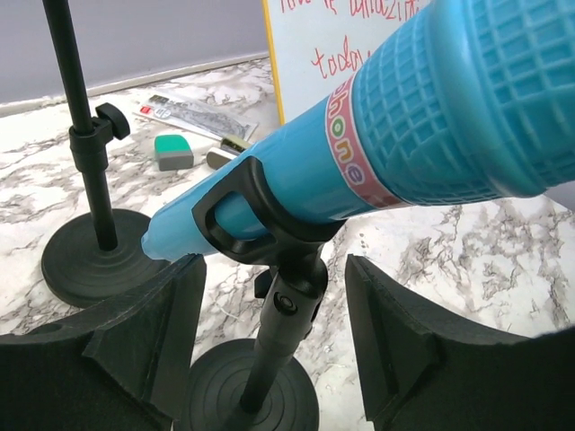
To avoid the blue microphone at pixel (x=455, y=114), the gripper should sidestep left.
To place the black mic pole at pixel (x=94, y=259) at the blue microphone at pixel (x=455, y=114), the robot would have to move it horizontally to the right in the image.
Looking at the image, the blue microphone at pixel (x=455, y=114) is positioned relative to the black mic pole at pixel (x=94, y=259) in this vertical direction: up.
